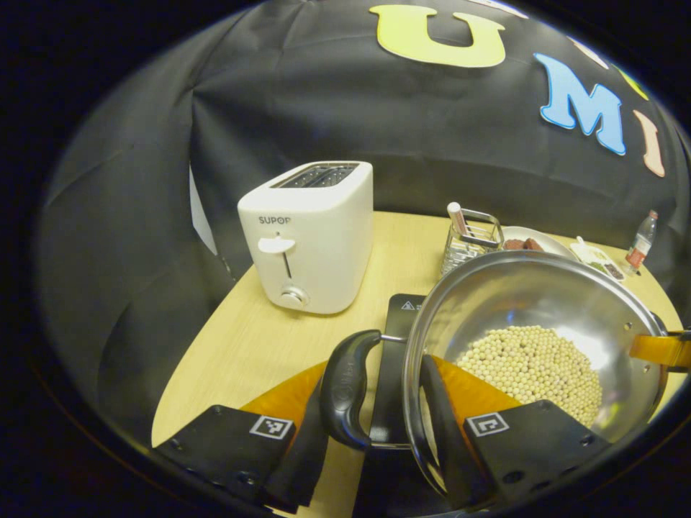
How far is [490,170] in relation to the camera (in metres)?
0.44

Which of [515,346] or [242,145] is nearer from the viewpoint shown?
[515,346]

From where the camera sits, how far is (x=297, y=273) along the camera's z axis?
0.871ft

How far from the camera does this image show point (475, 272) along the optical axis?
184 mm

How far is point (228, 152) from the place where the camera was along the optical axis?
519 millimetres

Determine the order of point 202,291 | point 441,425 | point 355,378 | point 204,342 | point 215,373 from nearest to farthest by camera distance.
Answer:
point 441,425
point 355,378
point 215,373
point 204,342
point 202,291

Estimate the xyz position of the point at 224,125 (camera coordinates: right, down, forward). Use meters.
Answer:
(-0.345, -0.408, 0.464)

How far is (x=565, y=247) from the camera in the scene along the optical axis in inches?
14.46

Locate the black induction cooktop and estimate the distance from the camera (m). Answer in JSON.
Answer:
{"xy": [399, 319], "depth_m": 0.240}

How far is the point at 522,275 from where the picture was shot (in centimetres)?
19.3

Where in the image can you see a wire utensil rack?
(468, 237)

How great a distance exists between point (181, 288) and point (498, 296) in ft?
2.21

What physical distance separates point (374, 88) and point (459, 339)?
0.55 m

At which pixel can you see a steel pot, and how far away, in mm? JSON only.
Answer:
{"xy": [540, 309], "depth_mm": 194}

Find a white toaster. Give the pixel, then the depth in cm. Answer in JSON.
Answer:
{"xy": [307, 233], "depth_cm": 22.7}

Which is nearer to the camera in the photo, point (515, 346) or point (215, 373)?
point (515, 346)

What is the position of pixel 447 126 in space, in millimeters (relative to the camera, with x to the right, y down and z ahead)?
(215, -343, 398)

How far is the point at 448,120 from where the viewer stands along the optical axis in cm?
38.9

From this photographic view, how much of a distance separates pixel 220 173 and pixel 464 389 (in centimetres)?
73.1

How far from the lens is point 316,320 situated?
1.023ft

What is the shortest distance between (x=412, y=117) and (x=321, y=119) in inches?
8.14
